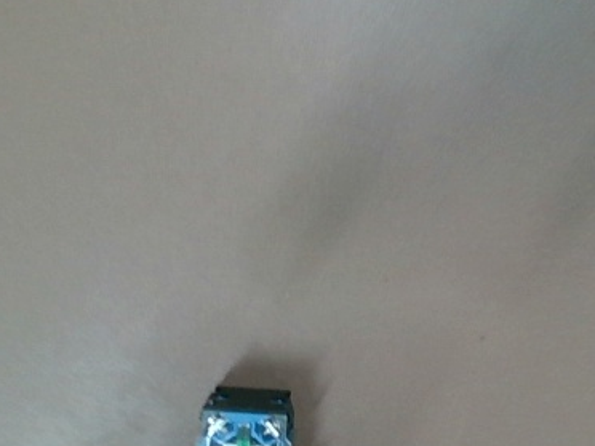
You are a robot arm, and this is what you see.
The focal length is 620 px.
> How far away does point [98, 163] sit from the point where this was shot (millimetres)? Roughly is fine. Digits only.
252
> Guess how far point [175, 56] is from the lens. Report lengths in millimetres. Roughly is fine. Digits only.
248
> How much distance separates the camera from point [421, 230] (millimetres)? Roughly is fine. Digits only.
249
> What's the depth to point [555, 200] (millimetres)? Roughly is fine. Digits only.
246
